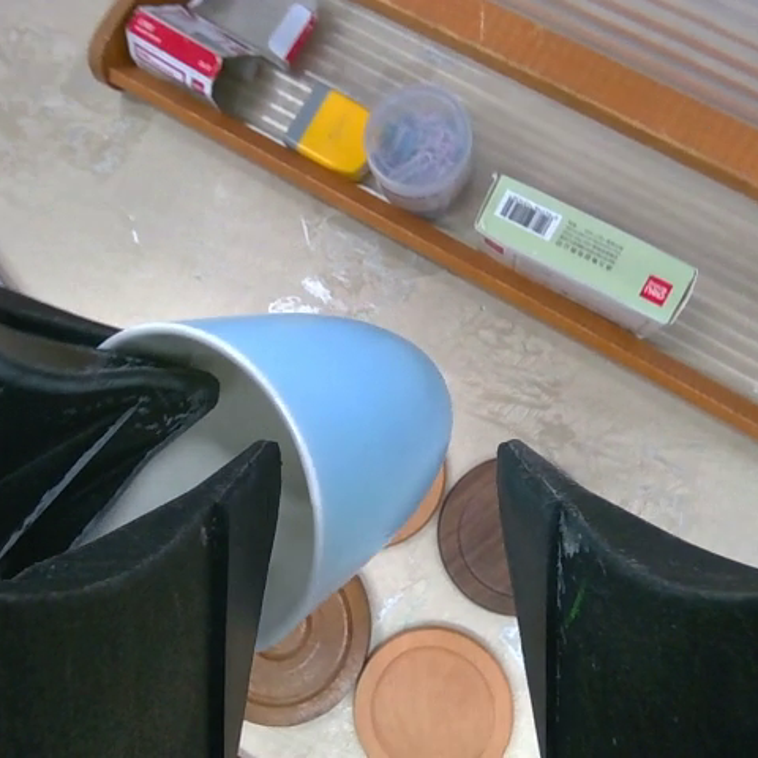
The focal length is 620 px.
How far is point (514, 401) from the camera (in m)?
0.37
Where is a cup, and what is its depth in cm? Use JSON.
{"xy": [352, 401], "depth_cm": 14.7}
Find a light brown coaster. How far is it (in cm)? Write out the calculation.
Position in the image: (433, 695)
Edges: (356, 692), (510, 692)
Apparent size = 510 − 356 = 154 px
Actual size ≈ 8.7 cm
Distance = focal length × actual size ÷ apparent size = 620 × 8.7 ÷ 154 = 35.0 cm
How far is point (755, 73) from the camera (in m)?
0.37
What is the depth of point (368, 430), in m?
0.15
